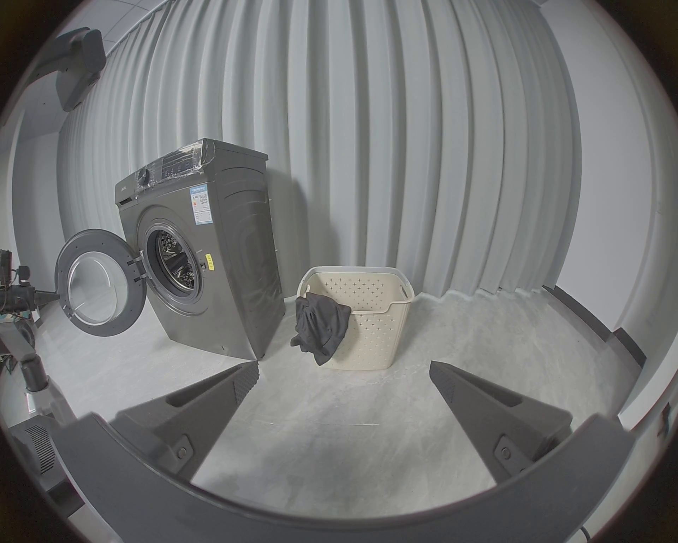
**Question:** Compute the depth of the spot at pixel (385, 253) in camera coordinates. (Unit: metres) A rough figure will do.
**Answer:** Close to 1.01 metres.

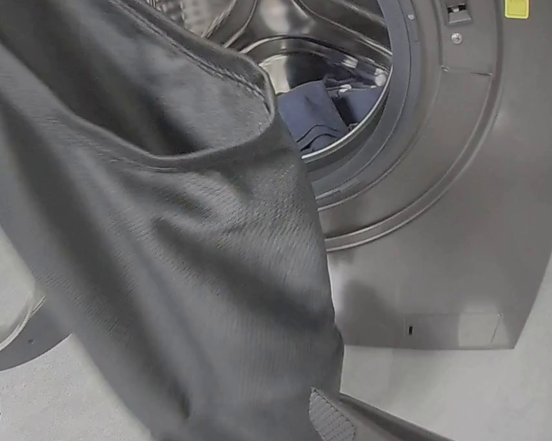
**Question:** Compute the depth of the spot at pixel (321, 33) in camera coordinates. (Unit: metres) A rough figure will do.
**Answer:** Close to 0.51 metres.

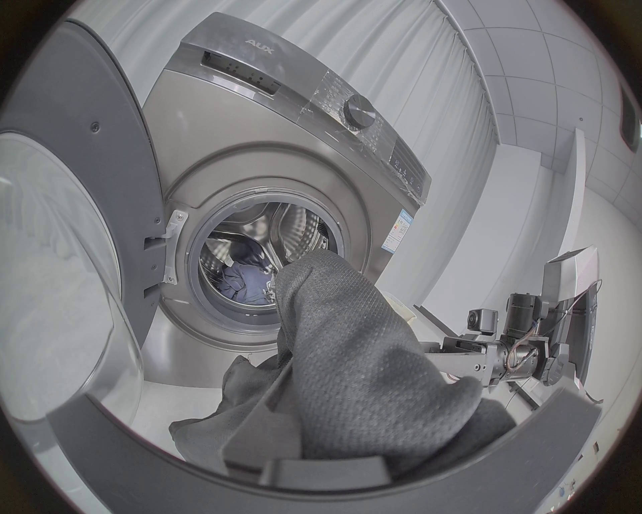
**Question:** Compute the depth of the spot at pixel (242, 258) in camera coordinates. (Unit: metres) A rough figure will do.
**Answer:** Close to 0.62 metres.

